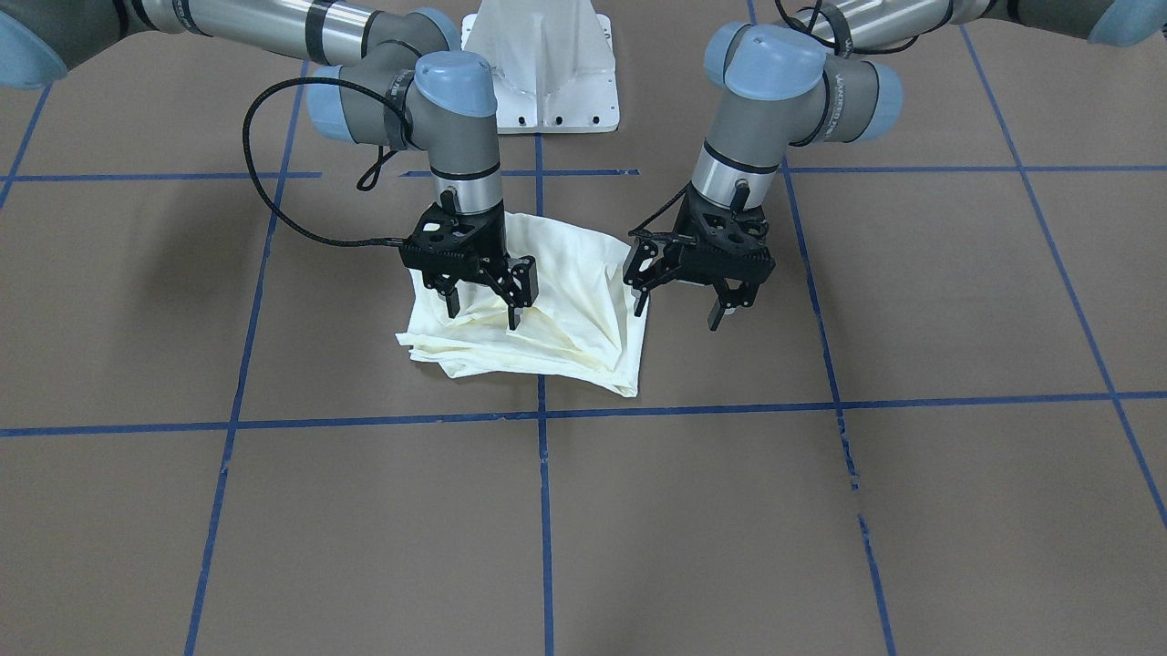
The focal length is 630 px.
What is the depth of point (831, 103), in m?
0.562
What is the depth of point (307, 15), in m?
0.717
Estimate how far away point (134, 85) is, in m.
1.031
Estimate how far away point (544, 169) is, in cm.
100.3
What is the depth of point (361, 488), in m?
0.782
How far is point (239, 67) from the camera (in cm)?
106.2
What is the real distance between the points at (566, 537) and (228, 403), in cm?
47.3
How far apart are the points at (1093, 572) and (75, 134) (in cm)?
156.4
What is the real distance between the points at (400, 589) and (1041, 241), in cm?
106.5
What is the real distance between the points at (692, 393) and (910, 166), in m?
0.565
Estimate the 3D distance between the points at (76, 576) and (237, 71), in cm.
79.6
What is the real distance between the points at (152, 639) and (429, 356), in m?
0.437
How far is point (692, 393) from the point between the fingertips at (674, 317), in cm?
15.3
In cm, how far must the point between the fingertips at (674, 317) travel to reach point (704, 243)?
18.4
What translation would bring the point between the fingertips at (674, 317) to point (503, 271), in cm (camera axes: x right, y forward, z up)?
-20.3, 1.1, 5.5
